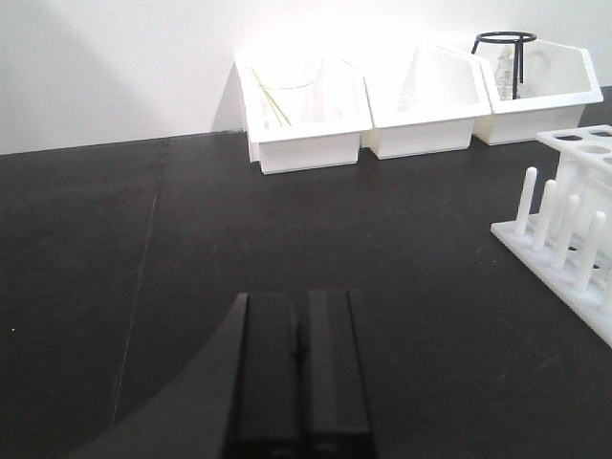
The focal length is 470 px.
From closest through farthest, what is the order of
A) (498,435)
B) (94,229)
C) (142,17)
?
(498,435) < (94,229) < (142,17)

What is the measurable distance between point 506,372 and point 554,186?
179mm

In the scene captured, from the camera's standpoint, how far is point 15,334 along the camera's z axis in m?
0.378

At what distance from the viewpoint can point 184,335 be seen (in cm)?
36.6

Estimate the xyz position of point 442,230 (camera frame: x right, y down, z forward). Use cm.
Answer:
(14.8, 2.2, 47.5)

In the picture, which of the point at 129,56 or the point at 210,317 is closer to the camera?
the point at 210,317

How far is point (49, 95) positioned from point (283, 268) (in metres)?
0.532

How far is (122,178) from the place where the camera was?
64.6 centimetres

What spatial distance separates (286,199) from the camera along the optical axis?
560 mm

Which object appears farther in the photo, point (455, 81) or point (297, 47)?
point (297, 47)

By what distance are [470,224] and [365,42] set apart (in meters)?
0.420

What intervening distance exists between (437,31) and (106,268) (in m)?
0.643

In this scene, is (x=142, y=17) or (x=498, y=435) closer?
(x=498, y=435)

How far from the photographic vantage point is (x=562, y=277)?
1.258 ft

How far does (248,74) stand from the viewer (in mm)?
643

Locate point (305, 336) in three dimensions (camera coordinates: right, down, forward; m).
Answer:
(0.002, 0.026, 0.095)

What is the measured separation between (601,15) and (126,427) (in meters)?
1.014

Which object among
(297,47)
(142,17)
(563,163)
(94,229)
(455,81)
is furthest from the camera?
(297,47)

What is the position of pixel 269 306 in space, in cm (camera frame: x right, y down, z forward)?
(-0.6, 2.2, 10.8)

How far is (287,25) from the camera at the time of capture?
0.748 meters

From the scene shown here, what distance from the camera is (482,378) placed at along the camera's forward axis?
12.23 inches

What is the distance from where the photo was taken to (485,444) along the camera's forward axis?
27.0 cm

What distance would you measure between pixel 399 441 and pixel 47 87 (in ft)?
2.641
